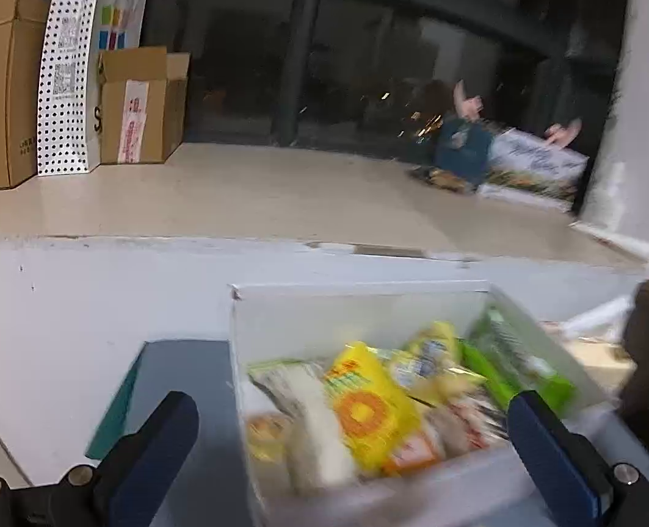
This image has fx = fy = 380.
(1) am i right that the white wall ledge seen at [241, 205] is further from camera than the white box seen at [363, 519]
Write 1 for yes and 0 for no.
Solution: 1
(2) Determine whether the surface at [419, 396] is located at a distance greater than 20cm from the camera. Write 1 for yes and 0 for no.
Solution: 1
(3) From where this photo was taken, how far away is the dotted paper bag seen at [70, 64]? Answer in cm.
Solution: Its depth is about 45cm.
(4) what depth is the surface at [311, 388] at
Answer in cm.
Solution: The camera is 31cm from the surface at [311, 388].
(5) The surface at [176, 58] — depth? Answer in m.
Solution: I'd say 0.72m.
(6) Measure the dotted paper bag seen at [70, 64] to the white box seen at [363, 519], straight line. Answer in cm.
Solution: Looks like 70cm.
